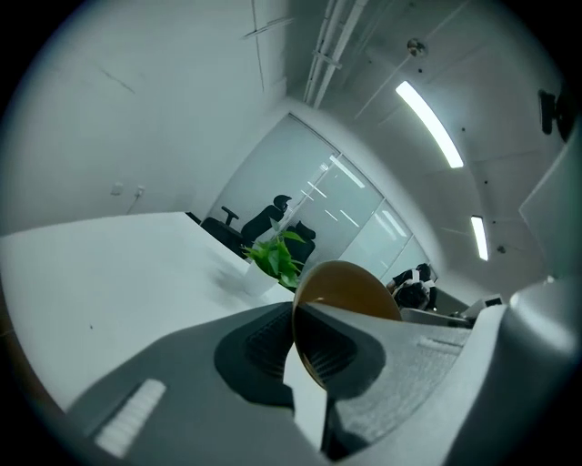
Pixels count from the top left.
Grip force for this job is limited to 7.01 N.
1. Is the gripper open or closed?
The gripper is closed on the rim of a round tan object.
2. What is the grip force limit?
The grip force limit is 7.01 N.
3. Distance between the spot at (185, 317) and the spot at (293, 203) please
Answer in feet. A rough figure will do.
6 ft
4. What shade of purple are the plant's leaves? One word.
Green
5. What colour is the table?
White.
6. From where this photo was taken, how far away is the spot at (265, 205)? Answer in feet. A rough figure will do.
7 ft
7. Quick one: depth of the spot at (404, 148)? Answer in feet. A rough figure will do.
6 ft
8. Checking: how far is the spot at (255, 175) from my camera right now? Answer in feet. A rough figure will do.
6 ft
